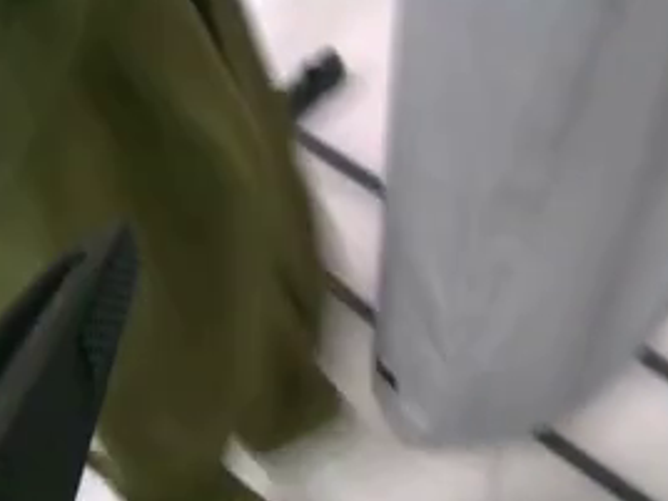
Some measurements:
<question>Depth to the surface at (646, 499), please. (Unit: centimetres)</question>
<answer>approximately 80.5 cm</answer>
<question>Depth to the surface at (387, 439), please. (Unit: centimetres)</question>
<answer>approximately 86.9 cm</answer>
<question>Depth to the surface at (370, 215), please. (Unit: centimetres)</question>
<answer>approximately 99.4 cm</answer>
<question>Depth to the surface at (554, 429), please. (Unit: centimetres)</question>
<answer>approximately 84.9 cm</answer>
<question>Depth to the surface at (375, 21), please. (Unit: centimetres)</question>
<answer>approximately 116.0 cm</answer>
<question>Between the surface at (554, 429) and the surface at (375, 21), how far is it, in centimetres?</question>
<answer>approximately 63.1 cm</answer>
